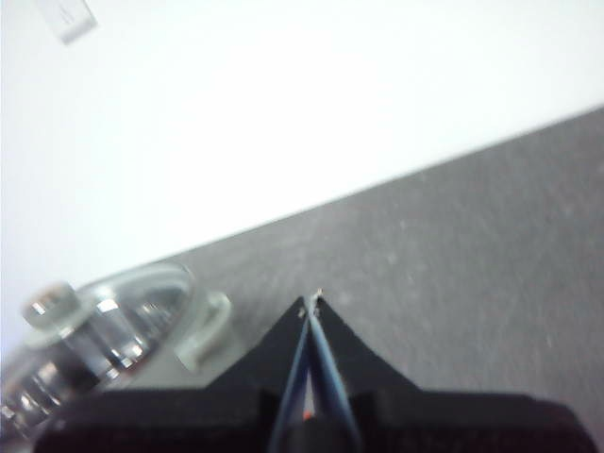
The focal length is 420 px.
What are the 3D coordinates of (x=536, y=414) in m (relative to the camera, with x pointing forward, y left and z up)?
(0.054, -0.029, -0.024)

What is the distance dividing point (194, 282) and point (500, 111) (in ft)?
1.905

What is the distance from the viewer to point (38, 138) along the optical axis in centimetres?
87.9

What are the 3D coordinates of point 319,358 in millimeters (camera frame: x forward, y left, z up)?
(101, -2, -32)

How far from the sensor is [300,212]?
0.854 m

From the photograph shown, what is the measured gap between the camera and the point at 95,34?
0.763 meters

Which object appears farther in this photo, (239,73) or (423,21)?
(239,73)

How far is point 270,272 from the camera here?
0.680 metres

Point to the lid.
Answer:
[90, 330]

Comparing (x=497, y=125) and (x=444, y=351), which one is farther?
(x=497, y=125)

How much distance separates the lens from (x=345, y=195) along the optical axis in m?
0.824

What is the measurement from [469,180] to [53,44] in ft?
2.539

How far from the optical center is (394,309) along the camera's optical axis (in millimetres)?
474

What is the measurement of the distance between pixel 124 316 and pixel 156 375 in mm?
183

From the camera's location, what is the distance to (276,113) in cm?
78.1

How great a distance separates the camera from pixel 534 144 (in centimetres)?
66.7

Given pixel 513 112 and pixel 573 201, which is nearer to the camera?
pixel 573 201

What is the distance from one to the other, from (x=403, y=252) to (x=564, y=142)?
0.308 metres
